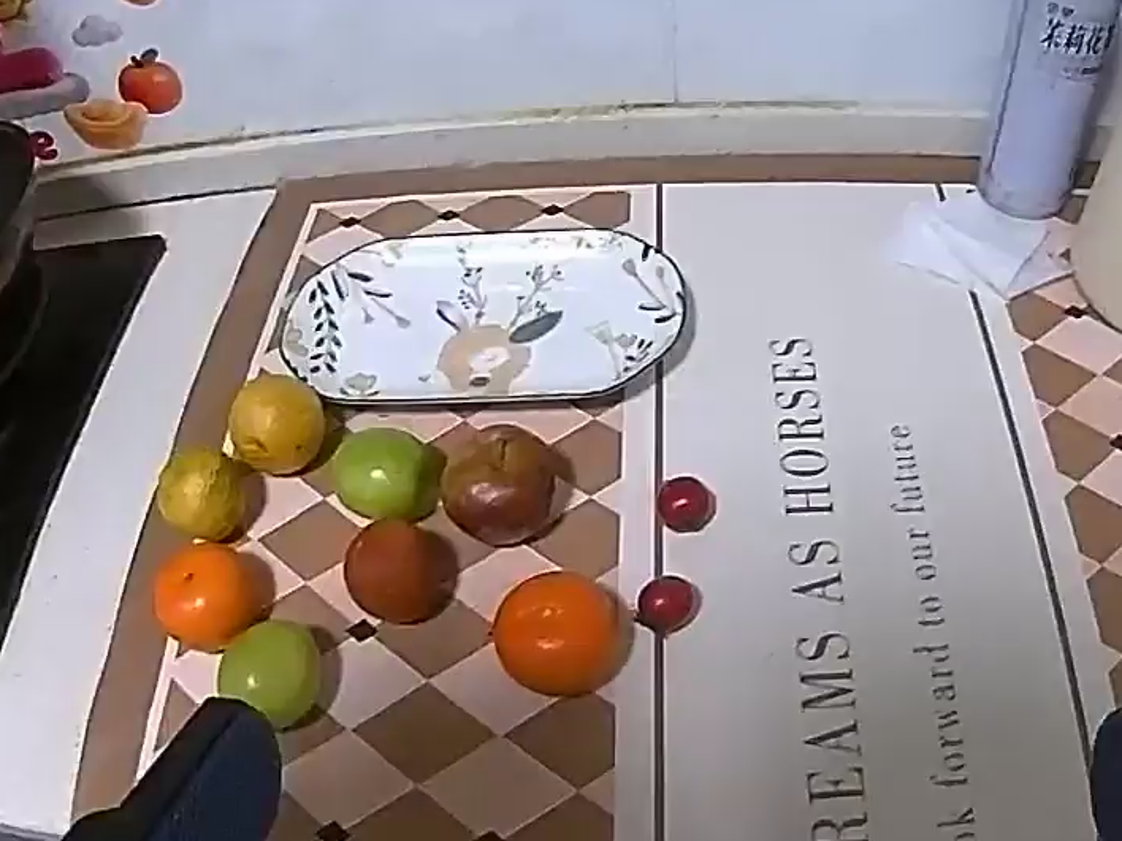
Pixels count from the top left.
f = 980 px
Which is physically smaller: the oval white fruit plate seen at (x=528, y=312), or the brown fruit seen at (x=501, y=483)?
The brown fruit.
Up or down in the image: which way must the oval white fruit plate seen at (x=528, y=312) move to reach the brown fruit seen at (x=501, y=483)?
Down.
